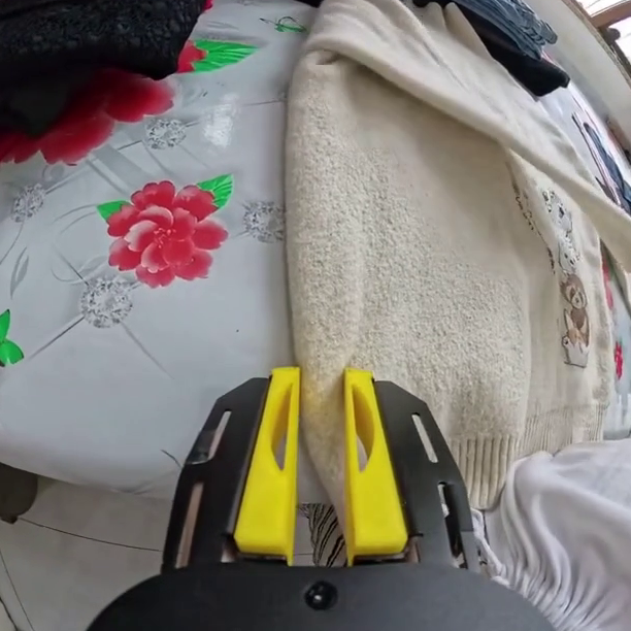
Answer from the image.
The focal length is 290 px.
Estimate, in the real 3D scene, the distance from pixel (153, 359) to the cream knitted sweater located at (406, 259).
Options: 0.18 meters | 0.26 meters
0.18 meters
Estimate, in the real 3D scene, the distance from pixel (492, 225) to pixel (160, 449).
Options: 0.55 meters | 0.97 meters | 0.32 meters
0.32 meters
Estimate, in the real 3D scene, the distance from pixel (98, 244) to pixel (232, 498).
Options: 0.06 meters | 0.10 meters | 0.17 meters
0.17 meters
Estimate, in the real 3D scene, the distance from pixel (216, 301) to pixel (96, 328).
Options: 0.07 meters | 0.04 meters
0.07 meters
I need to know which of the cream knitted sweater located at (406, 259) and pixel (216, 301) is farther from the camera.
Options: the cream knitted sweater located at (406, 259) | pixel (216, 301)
the cream knitted sweater located at (406, 259)
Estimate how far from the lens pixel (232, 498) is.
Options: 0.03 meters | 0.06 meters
0.06 meters
